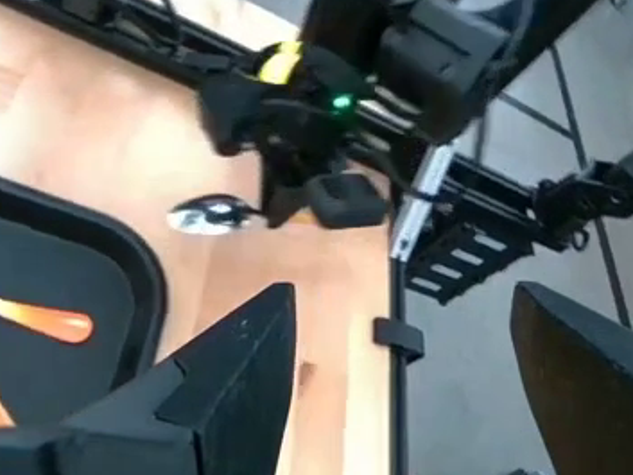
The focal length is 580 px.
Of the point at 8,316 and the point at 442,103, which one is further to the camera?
the point at 8,316

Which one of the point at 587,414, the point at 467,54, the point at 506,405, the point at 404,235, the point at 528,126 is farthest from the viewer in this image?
the point at 528,126

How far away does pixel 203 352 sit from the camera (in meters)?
0.08

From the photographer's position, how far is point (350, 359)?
52.0 centimetres

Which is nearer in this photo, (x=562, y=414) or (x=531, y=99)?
(x=562, y=414)

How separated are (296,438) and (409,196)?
0.921ft

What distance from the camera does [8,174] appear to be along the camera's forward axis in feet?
1.47

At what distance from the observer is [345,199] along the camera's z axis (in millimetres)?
375

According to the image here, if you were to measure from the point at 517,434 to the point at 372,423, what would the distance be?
1303 mm

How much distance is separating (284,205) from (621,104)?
3.32 metres

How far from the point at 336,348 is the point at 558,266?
181.9 cm

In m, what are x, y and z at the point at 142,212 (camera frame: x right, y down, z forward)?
(-0.142, -0.021, 0.487)

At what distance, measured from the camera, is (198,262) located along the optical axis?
0.49 meters

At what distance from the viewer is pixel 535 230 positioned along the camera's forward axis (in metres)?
0.73

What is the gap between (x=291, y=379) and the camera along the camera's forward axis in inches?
4.07

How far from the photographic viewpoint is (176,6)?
62.4 cm

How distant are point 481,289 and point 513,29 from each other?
143.6 centimetres

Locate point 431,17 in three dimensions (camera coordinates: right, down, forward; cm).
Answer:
(6.8, -13.1, 33.5)

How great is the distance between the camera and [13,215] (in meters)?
0.43

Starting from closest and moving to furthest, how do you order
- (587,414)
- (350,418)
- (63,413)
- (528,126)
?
(587,414) < (63,413) < (350,418) < (528,126)

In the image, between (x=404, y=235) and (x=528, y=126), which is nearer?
(x=404, y=235)

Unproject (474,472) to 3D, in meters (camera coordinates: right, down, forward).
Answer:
(0.409, 0.605, 1.496)

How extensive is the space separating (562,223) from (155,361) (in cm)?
53.6
